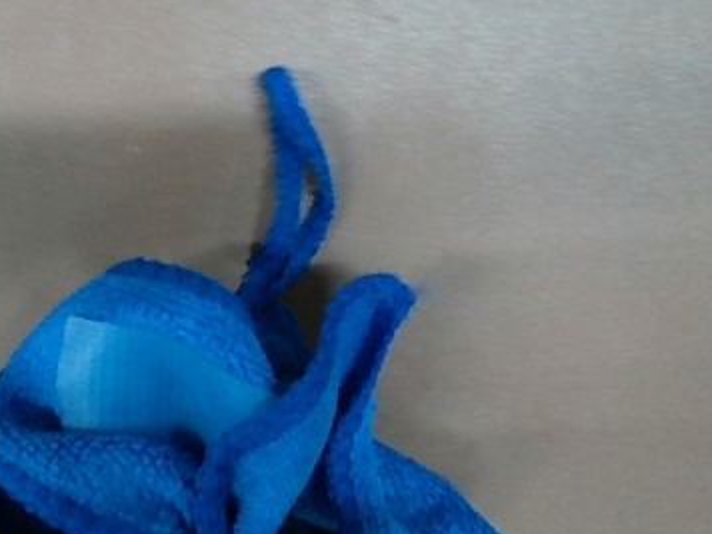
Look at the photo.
Of the point at x=193, y=381 and the point at x=439, y=359, the one in front from the camera's view is the point at x=193, y=381.
A string stretched from the point at x=187, y=529 to the point at x=439, y=359 would measure 0.061 m.
Measured point to point, the point at x=255, y=75 and the point at x=193, y=381 are 0.057 m apart.
Measured from the camera, the point at x=187, y=529 is 0.121 m away.
From where the picture was taken, the point at x=67, y=513 is about 0.121 m away.
Along the camera's viewing axis, the point at x=49, y=323 is 0.126 m out.
From the viewpoint of this photo, the point at x=541, y=199 is 0.154 m away.
